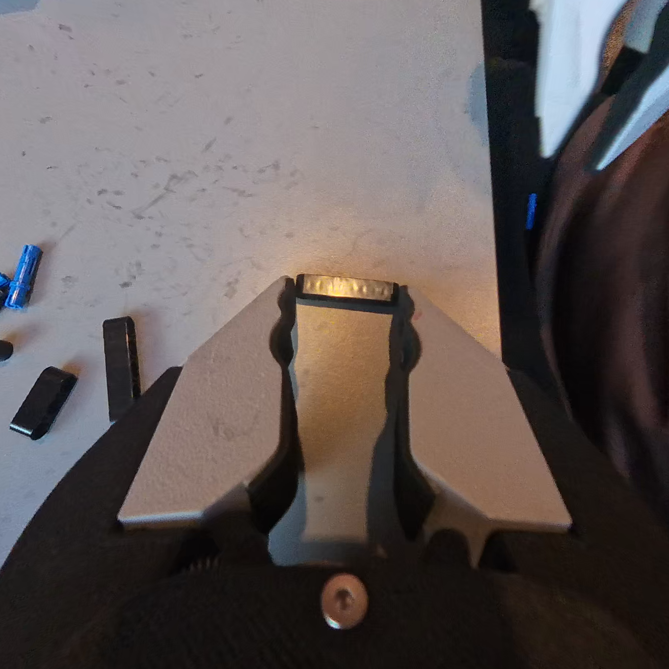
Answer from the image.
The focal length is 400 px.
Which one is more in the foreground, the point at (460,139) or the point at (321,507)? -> point at (321,507)
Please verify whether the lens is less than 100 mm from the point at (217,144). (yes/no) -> No.
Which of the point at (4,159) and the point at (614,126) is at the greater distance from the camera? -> point at (4,159)
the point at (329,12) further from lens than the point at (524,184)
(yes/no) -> No.
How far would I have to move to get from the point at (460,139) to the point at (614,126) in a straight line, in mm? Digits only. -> 59
